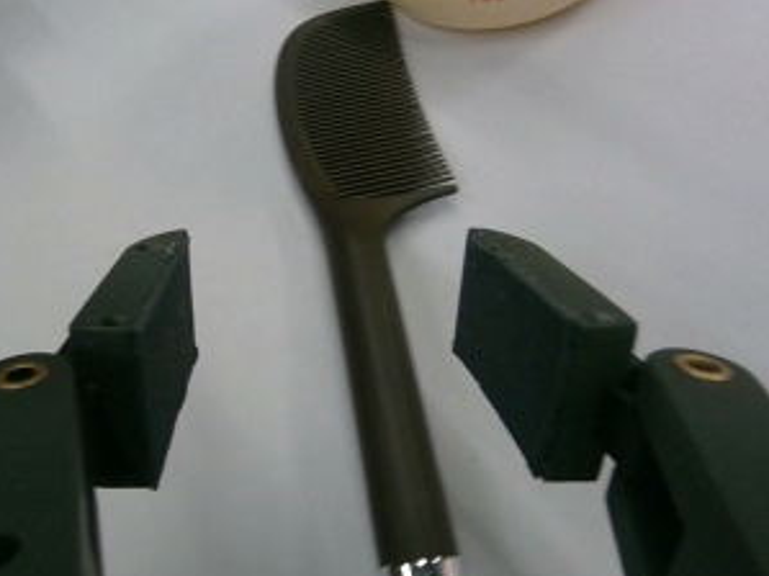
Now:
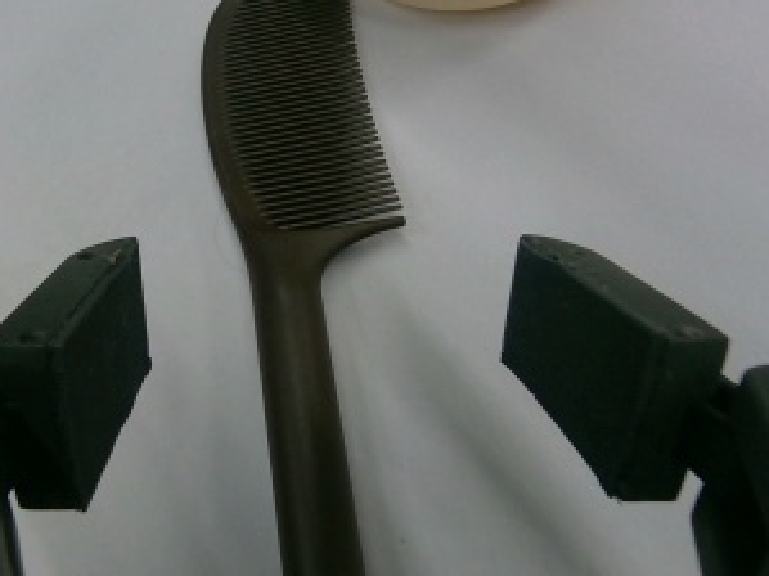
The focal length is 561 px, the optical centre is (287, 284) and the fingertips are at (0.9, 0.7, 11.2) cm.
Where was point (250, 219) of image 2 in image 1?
[322, 192]
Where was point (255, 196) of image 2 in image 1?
[325, 176]
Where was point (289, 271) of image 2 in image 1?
[358, 231]
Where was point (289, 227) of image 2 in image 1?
[354, 198]
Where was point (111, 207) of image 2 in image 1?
[196, 199]
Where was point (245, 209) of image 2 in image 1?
[318, 185]
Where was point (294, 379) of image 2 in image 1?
[367, 317]
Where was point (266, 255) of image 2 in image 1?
[337, 219]
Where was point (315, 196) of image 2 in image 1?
[377, 173]
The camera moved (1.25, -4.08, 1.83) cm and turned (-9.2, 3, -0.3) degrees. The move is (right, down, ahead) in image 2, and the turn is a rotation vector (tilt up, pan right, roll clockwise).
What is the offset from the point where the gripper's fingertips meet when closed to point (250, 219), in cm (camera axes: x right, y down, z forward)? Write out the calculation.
Match in image 1: (322, 192)
Lens distortion: small
Without the rotation = (322, 192) rotated by (9.2, -3, 0.3) degrees = (294, 97)
Disparity in y = 97 - 219 = -122 px
Pixels from centre = 97 - 284 = -187 px
Depth = (focal length * move down - pixels from centre * move ahead) / disparity = (561 * (-4.08) - (-187) * 1.83) / (-122) = (-2288.88 - (-342.21)) / (-122) = -1946.67 / (-122) = 16.0 cm
Right of the camera = (x - centre x) * depth / focal length = (250 - 287) * 16.0 / 561 = -1.1 cm
Down from the camera = (y - centre y) * depth / focal length = (219 - 284) * 16.0 / 561 = -1.9 cm
Offset = (right, down, depth) - fingertips = (-1.1, -1.9, 16.0) - (0.9, 0.7, 11.2) = (-2.0, -2.6, 4.8) cm
Between the fingers? no
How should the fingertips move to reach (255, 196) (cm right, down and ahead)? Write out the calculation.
Match in image 1: (325, 176)
Lens distortion: small
Without the rotation = (325, 176) rotated by (9.2, -3, 0.3) degrees = (297, 79)
Disparity in y = 79 - 196 = -117 px
Pixels from centre = 79 - 284 = -205 px
Depth = (focal length * move down - pixels from centre * move ahead) / disparity = (561 * (-4.08) - (-205) * 1.83) / (-117) = (-2288.88 - (-375.15)) / (-117) = -1913.73 / (-117) = 16.4 cm
Right of the camera = (x - centre x) * depth / focal length = (255 - 287) * 16.4 / 561 = -0.9 cm
Down from the camera = (y - centre y) * depth / focal length = (196 - 284) * 16.4 / 561 = -2.6 cm
Offset = (right, down, depth) - fingertips = (-0.9, -2.6, 16.4) - (0.9, 0.7, 11.2) = (-1.8, -3.3, 5.2) cm
Between the fingers? no
